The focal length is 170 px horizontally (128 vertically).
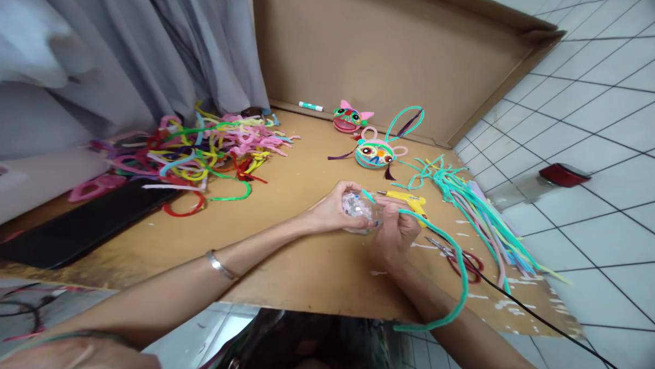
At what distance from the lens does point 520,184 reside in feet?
1.320

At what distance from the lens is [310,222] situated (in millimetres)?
250

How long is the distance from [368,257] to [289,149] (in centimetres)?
40.6

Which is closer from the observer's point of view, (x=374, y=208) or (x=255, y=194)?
(x=374, y=208)

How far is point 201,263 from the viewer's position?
0.219 meters

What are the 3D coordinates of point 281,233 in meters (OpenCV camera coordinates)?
(-0.061, 0.088, 0.243)

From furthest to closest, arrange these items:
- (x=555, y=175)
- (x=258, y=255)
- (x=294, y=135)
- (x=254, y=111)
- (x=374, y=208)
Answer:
(x=254, y=111)
(x=294, y=135)
(x=555, y=175)
(x=374, y=208)
(x=258, y=255)

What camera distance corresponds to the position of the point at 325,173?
0.456m

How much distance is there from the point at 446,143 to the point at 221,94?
0.847 metres

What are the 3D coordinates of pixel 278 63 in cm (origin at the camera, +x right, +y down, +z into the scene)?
(-17.8, -59.0, 64.4)

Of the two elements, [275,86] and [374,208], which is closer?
[374,208]

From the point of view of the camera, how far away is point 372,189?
0.431 metres

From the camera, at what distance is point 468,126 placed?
0.645 metres

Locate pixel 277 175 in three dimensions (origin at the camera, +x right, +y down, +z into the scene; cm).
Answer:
(-11.6, -3.1, 42.6)

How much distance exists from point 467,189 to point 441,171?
0.369 feet

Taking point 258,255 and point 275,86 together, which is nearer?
point 258,255

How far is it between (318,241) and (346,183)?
0.482ft

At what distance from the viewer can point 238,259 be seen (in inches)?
8.85

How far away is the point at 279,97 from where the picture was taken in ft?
2.346

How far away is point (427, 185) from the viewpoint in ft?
1.559

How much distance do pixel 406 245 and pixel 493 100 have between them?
81.2 cm

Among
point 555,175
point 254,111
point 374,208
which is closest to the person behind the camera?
point 374,208

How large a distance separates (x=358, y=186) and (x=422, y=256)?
227mm
